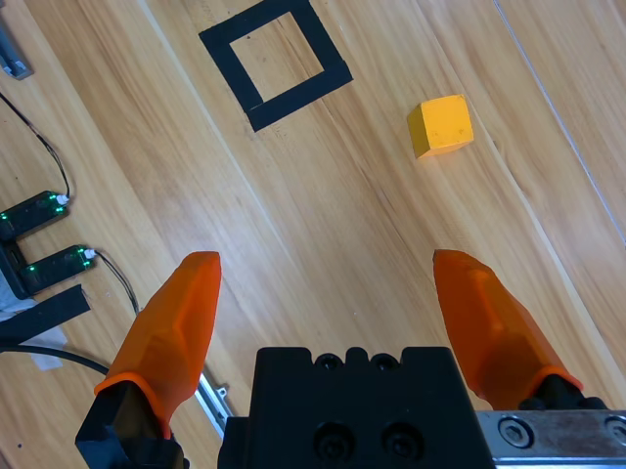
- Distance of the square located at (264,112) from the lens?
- Roughly 34.4 cm from the viewpoint.
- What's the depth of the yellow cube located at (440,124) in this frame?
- 31.3 cm or so.
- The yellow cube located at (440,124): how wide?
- Best guess: 4.9 cm.
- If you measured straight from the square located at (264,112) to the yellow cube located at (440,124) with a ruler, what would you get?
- About 15.2 cm, straight-line.
